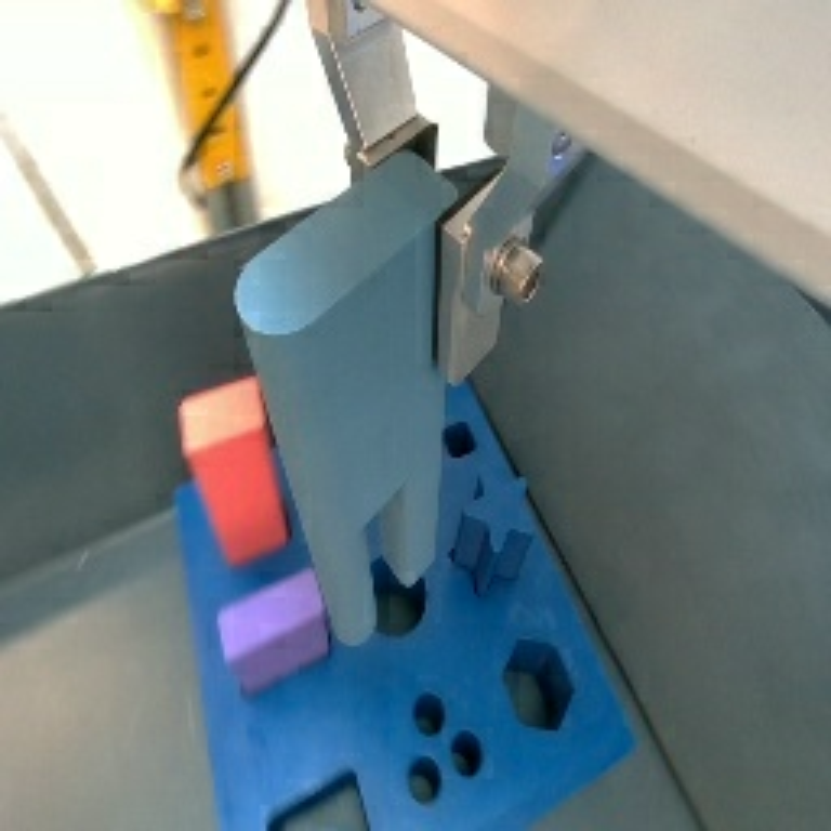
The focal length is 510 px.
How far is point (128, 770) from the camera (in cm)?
31.6
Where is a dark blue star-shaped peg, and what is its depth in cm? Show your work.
Position in the image: (495, 537)
Opposite edges: (459, 526), (529, 542)
Size in pixels = sqrt((529 - 459)^2 + (542 - 526)^2) = 72 px
Physical size: about 4.2 cm
Distance from the camera = focal length * physical size / size in pixels = 510 * 4.2 / 72 = 29.8 cm
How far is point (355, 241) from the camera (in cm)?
12.2
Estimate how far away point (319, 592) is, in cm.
27.2
